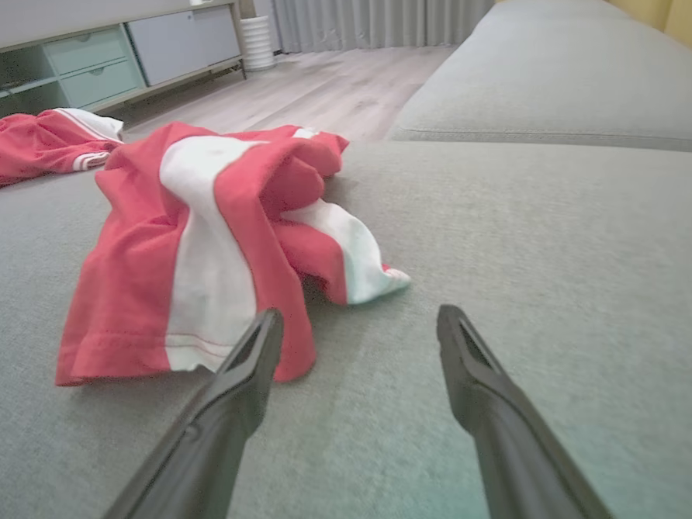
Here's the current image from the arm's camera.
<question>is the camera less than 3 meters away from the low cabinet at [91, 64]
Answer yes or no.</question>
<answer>yes</answer>
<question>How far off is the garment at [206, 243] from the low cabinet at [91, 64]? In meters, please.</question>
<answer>2.302 meters</answer>
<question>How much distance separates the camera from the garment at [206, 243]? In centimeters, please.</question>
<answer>16.6 centimeters</answer>
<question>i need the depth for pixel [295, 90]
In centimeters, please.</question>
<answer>247.9 centimeters</answer>
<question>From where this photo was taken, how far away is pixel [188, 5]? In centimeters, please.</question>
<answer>238.0 centimeters</answer>
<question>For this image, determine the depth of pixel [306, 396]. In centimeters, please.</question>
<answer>15.9 centimeters</answer>
